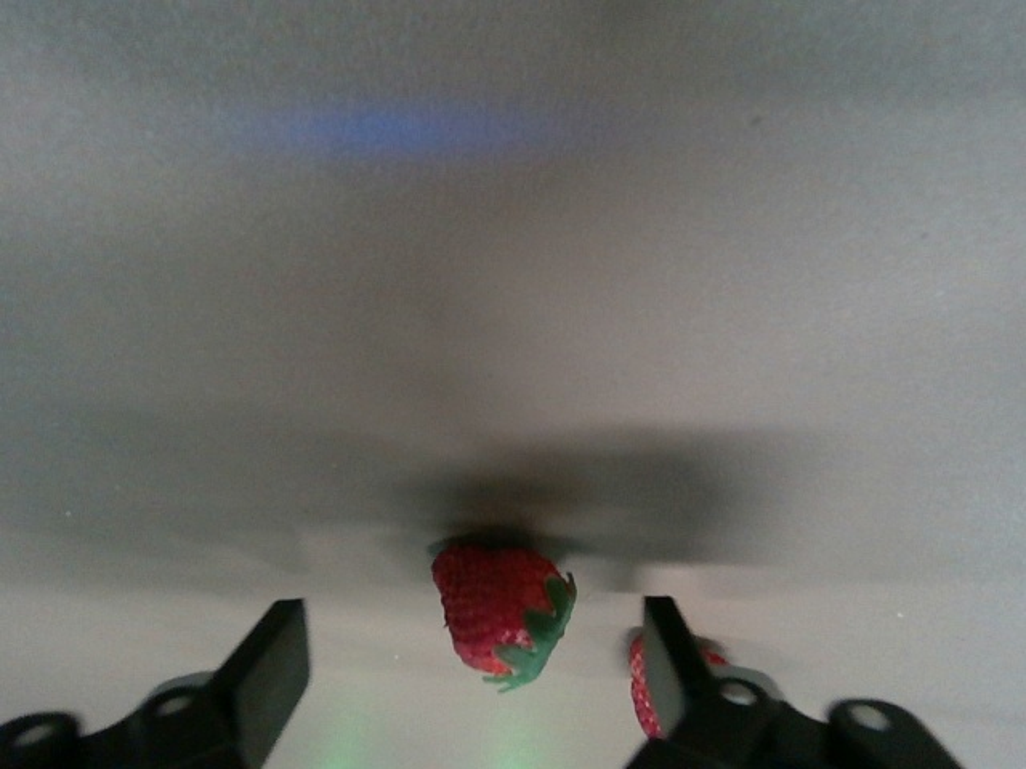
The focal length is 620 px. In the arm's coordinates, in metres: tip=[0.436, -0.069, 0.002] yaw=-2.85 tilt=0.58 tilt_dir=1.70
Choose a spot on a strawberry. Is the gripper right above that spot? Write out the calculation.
Strawberry: pixel (507, 599)
Going straight down, the gripper lands at: (476, 612)
Gap right in the image: about 0.009 m
Gap up in the image: about 0.020 m
Image right, in the arm's axes = (cos(yaw), sin(yaw)) = (cos(-2.85), sin(-2.85)) = (-0.958, -0.287)
Image up, in the arm's axes = (-sin(yaw), cos(yaw)) = (0.287, -0.958)
Move = gap right * image right + gap up * image up = 0.009 * (-0.958, -0.287) + 0.020 * (0.287, -0.958) = (-0.003, -0.022) m
Target = tip + move = (0.436, -0.069) + (-0.003, -0.022) = (0.433, -0.091) m
Length of the move = sqrt((-0.003)^2 + (-0.022)^2) = 0.022 m
Lined up (within 0.02 m)? 0.022 >= 0.02, so no
